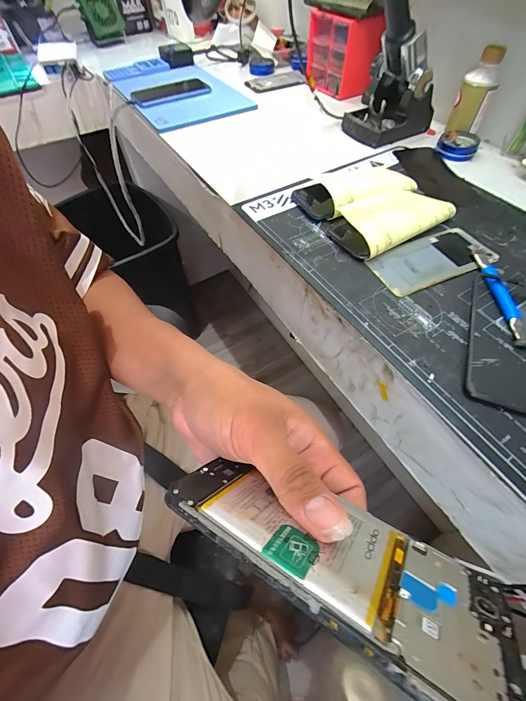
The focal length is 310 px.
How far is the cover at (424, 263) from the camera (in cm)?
37.8
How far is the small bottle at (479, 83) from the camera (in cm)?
51.0
